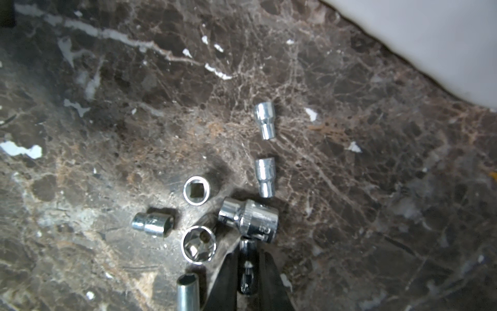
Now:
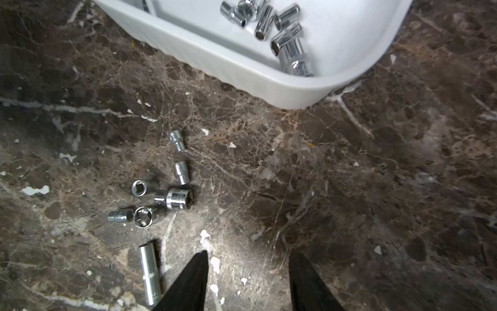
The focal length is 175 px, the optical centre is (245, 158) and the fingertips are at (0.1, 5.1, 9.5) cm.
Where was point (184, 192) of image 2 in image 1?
[273, 216]
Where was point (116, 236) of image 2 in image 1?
[139, 249]
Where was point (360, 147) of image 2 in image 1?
out of view
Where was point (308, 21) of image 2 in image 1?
out of view
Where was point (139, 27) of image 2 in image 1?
out of view
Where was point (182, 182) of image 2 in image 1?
[266, 193]
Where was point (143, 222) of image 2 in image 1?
[192, 247]
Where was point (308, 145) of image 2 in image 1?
[489, 175]
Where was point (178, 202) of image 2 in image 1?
[262, 230]
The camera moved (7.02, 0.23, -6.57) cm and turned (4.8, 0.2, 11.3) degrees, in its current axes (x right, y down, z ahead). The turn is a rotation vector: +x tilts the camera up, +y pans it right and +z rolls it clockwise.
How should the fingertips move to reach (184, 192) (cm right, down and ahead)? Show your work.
Match in image 1: (273, 216)
Lens distortion: small
With the camera's turn undone = (273, 216) rotated by (-4.8, -0.2, -11.3) degrees = (286, 226)
Shift in x = 286 - 184 = 102 px
Pixels from centre = 286 - 245 = 41 px
Depth = (focal length × move right - pixels from centre × move ahead) / shift = (175 × 7.02 - 41 × (-6.57)) / 102 = (1228.5 - (-269.37)) / 102 = 1497.87 / 102 = 14.7 cm
Right of the camera ≈ -5.2 cm
Down from the camera ≈ 2.7 cm
From the fingertips = (right, down, depth) - fingertips = (-5.2, 2.7, 14.7) - (0.1, 5.1, 9.5) = (-5.3, -2.4, 5.2) cm
Between the fingers? no
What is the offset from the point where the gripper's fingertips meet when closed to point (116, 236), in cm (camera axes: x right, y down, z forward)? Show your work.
Match in image 1: (139, 249)
Lens distortion: small
With the camera's turn undone = (139, 249) rotated by (-4.8, -0.2, -11.3) degrees = (155, 289)
Shift in y = 289 - 236 = 53 px
Pixels from centre = 289 - 158 = 131 px
Depth = (focal length × move down - pixels from centre × move ahead) / shift = (175 × 0.23 - 131 × (-6.57)) / 53 = (40.25 - (-860.67)) / 53 = 900.92 / 53 = 17.0 cm
Right of the camera ≈ -12.7 cm
Down from the camera ≈ 7.0 cm
From the fingertips = (right, down, depth) - fingertips = (-12.7, 7.0, 17.0) - (0.1, 5.1, 9.5) = (-12.8, 1.9, 7.5) cm
Between the fingers? no
